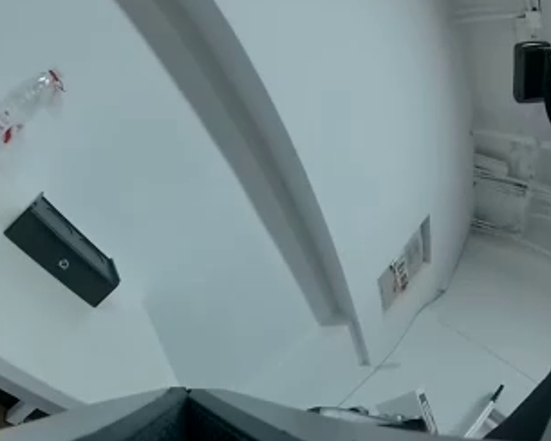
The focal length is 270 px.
Q: Checking: how far is the box at pixel (x=64, y=252) from my camera right now? [cm] Format: JSON
A: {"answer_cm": 38.9}
Q: Checking: how far is the point at (x=174, y=18) from my camera right now? [cm] Format: JSON
A: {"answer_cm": 70.0}
Q: Checking: how far is the point at (x=336, y=176) from my camera right now? [cm] Format: JSON
A: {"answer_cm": 106.9}
Q: Checking: how far is the point at (x=138, y=328) from my camera right now? [cm] Format: JSON
A: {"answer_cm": 61.3}
Q: Checking: how far is the point at (x=190, y=100) from my camera right now? [cm] Format: JSON
A: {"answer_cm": 79.7}
Q: Checking: how far is the point at (x=132, y=241) from my camera right now? [cm] Format: JSON
A: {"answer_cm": 77.9}
Q: Range to the point at (x=308, y=73)? [cm] Format: JSON
A: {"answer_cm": 87.5}
